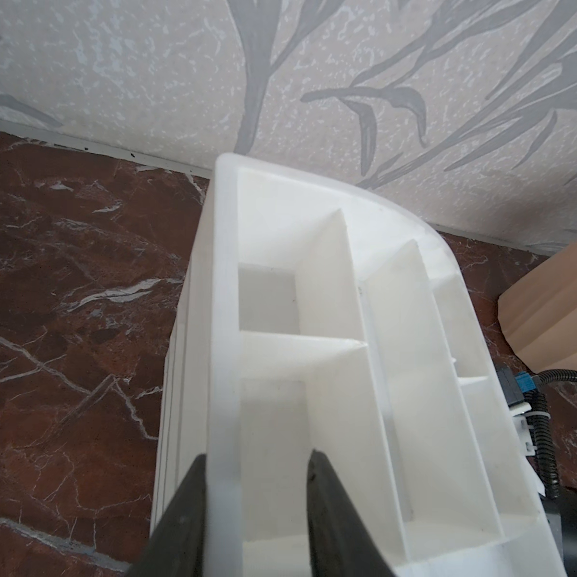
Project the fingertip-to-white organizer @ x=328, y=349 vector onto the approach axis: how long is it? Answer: 6.7 cm
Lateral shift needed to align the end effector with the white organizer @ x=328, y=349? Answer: right by 3.3 cm
